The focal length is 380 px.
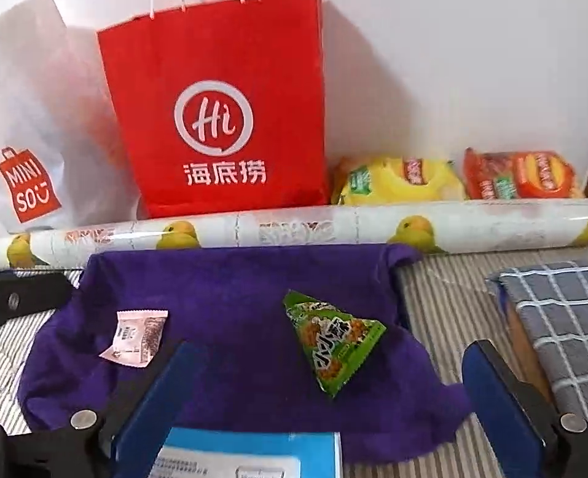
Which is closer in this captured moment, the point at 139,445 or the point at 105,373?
the point at 139,445

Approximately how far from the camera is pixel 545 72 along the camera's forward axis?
0.405 m

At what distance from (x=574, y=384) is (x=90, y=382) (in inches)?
15.91

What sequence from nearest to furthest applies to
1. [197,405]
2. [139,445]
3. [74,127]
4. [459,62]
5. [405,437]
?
[139,445] → [405,437] → [197,405] → [74,127] → [459,62]

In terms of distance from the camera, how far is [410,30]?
397 mm

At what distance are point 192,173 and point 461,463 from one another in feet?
1.266

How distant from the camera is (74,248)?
40.0 centimetres

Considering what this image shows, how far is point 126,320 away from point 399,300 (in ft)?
0.843

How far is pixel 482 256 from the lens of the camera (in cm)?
39.6

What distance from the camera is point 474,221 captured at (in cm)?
37.0

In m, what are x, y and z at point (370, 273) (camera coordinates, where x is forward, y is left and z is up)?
(0.354, -0.072, -0.033)

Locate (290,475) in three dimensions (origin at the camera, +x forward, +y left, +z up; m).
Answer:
(0.181, 0.005, -0.131)

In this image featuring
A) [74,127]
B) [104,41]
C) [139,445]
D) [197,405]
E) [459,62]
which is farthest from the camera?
[459,62]

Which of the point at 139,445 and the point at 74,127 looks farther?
the point at 74,127

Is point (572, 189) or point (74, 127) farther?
point (572, 189)

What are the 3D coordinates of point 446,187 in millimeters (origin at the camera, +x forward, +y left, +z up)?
(442, -190, 64)

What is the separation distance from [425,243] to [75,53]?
0.458m

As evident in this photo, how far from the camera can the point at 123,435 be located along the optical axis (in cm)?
6.9

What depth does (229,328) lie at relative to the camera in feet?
1.132

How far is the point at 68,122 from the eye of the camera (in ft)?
1.186

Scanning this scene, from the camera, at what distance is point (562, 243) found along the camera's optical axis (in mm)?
371

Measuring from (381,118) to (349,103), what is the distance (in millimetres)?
48

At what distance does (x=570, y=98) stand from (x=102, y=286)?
670 mm
